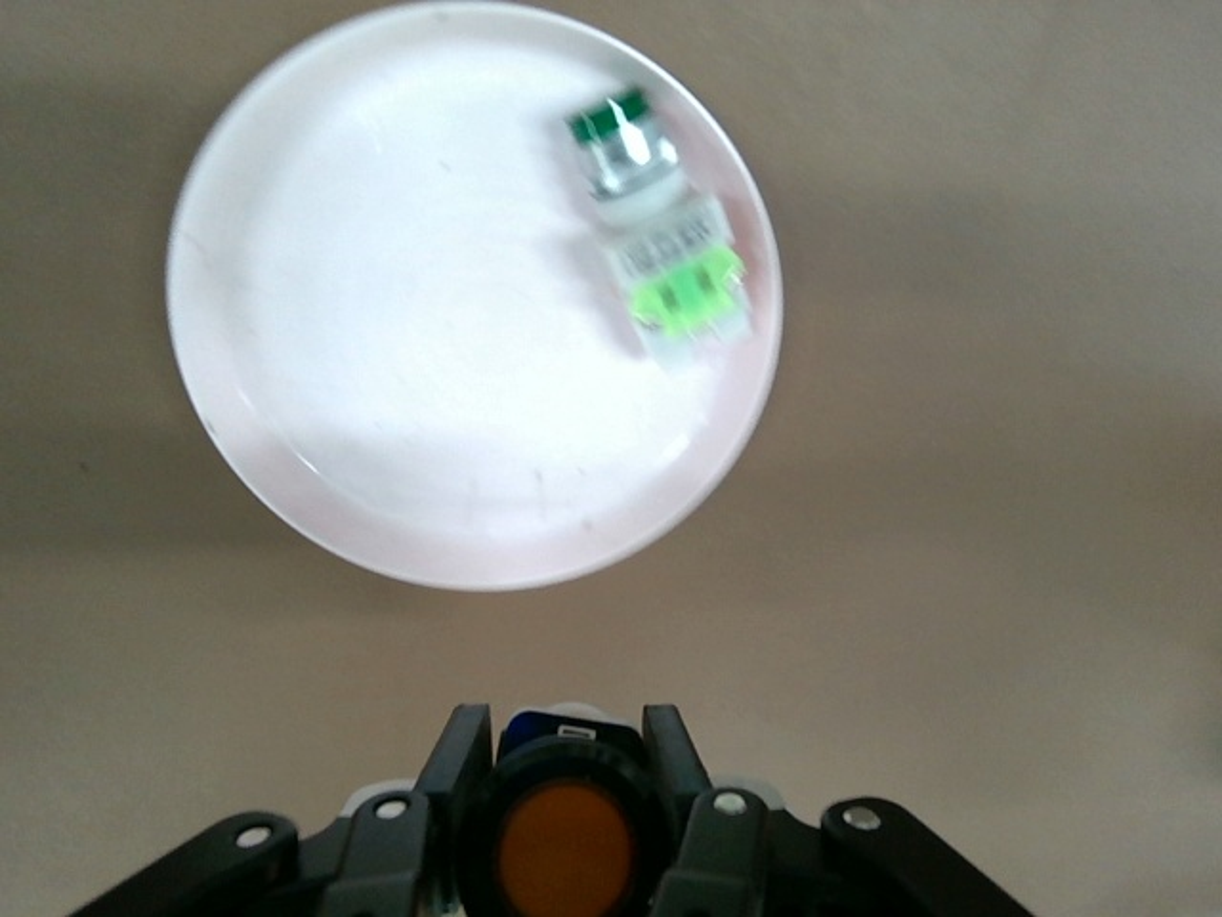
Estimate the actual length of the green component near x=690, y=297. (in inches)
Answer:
approx. 1.4 in
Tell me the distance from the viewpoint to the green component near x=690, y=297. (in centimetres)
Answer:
approx. 22.5 cm
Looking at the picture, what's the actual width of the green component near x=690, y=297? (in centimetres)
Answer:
approx. 2.1 cm
